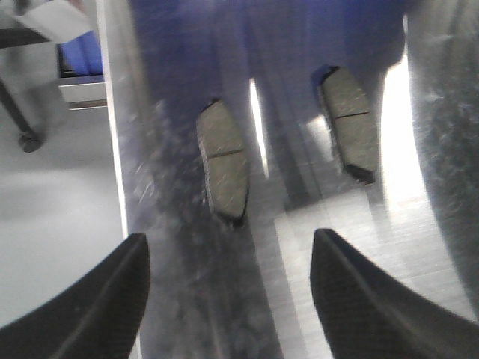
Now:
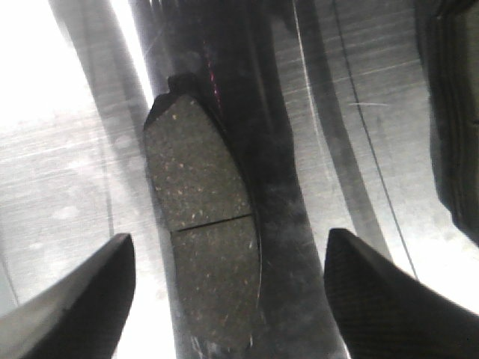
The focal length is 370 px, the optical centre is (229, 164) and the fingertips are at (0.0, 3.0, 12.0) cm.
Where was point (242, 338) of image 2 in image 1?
[239, 209]
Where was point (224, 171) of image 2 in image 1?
[232, 130]
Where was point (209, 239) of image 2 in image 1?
[224, 159]
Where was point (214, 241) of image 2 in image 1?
[227, 160]
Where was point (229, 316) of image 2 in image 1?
[233, 197]
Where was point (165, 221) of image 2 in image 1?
[205, 150]
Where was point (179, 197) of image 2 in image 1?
[212, 141]
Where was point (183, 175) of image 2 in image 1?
[215, 131]
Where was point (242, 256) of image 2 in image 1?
[239, 167]
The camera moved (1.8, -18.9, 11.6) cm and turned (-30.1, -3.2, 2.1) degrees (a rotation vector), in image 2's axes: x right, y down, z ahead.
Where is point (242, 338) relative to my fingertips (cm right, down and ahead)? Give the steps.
Match in image 1: (239, 209)
Lens distortion: small
Corrected for the turn = (239, 209) rotated by (30.1, 3.2, -2.1) degrees = (260, 5)
Parallax in y = 5 - 338 = -333 px
Pixels from centre = 5 - 164 = -159 px
Depth = (focal length · move down - pixels from centre · move ahead) / parallax = (370 · (-18.9) - (-159) · 11.6) / (-333) = (-6993 - (-1844.4)) / (-333) = -5148.6 / (-333) = 15.5 cm
Right of the camera = (x - centre x) · depth / focal length = (242 - 229) · 15.5 / 370 = 0.5 cm
Down from the camera = (y - centre y) · depth / focal length = (338 - 164) · 15.5 / 370 = 7.3 cm
Offset = (right, down, depth) - fingertips = (0.5, 7.3, 15.5) - (0.0, 3.0, 12.0) = (0.5, 4.3, 3.5) cm
Between the fingers? no
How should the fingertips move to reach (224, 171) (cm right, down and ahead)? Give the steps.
Match in image 1: (232, 130)
Lens distortion: small
Corrected for the turn = (232, 130) rotated by (30.1, 3.2, -2.1) degrees = (250, -99)
Parallax in y = -99 - 171 = -270 px
Pixels from centre = -99 - 164 = -263 px
Depth = (focal length · move down - pixels from centre · move ahead) / parallax = (370 · (-18.9) - (-263) · 11.6) / (-270) = (-6993 - (-3050.8)) / (-270) = -3942.2 / (-270) = 14.6 cm
Right of the camera = (x - centre x) · depth / focal length = (224 - 229) · 14.6 / 370 = -0.2 cm
Down from the camera = (y - centre y) · depth / focal length = (171 - 164) · 14.6 / 370 = 0.3 cm
Offset = (right, down, depth) - fingertips = (-0.2, 0.3, 14.6) - (0.0, 3.0, 12.0) = (-0.2, -2.7, 2.6) cm
Between the fingers? no
